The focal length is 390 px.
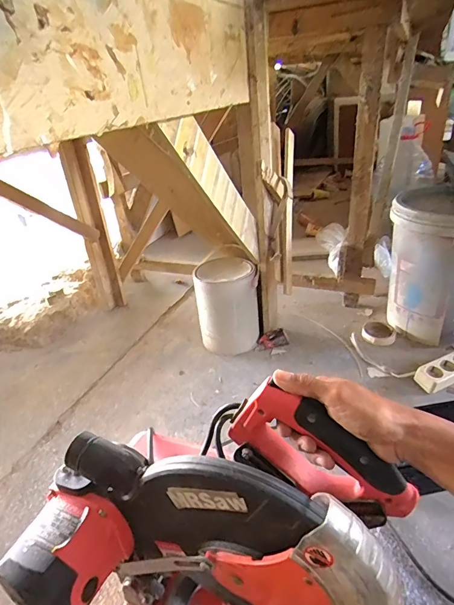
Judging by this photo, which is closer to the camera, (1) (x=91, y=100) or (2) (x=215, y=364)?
(1) (x=91, y=100)

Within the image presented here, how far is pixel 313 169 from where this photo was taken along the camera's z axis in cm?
276.4

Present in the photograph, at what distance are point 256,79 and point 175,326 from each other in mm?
733

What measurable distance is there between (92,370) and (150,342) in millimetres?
190

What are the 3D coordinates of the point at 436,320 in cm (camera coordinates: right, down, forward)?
(54.4, 4.6, 100.1)

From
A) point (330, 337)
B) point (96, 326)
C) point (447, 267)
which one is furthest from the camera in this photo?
point (96, 326)

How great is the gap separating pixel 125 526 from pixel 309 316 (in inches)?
34.70

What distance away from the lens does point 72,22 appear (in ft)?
1.299

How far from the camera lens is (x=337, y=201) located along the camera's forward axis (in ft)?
7.391

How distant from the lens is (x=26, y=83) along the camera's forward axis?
356 millimetres

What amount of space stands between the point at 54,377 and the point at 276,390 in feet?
2.778

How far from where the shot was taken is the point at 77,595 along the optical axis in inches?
15.14

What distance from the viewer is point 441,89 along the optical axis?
1.367 metres

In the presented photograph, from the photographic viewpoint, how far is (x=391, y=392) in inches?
36.45

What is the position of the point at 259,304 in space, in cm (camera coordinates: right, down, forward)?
(9.2, 0.4, 108.1)

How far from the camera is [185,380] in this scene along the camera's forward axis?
3.294 feet

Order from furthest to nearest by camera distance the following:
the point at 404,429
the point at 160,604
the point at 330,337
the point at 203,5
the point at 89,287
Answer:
the point at 89,287, the point at 330,337, the point at 203,5, the point at 160,604, the point at 404,429

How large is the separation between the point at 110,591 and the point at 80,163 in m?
1.052

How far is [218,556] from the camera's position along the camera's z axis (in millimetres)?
378

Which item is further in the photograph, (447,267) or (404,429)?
(447,267)

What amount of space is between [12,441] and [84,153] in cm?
80.1

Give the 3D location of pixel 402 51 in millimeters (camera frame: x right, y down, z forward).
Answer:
(594, -850, 1305)

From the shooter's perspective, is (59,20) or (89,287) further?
(89,287)
